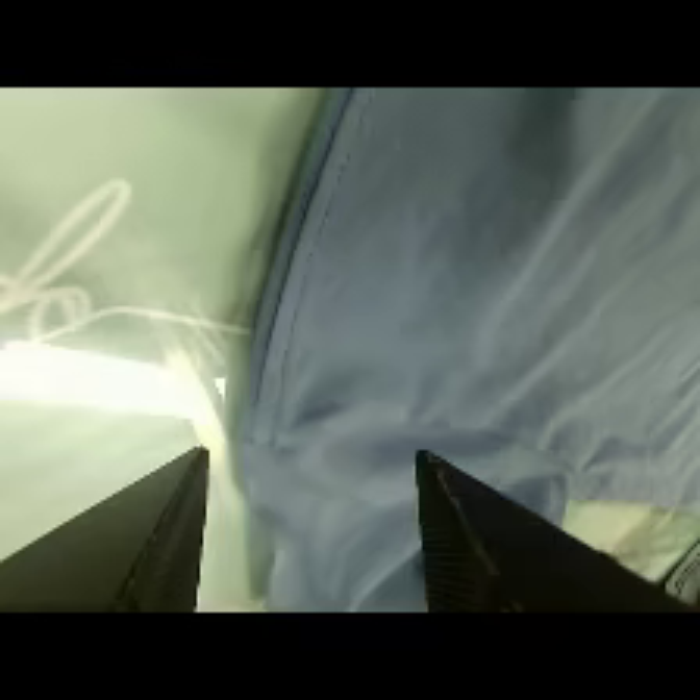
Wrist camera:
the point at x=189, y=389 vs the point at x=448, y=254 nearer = the point at x=189, y=389
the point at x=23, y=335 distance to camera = 157 mm
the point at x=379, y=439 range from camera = 264 mm
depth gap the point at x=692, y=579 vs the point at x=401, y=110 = 556 mm
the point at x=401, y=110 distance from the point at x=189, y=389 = 88 mm
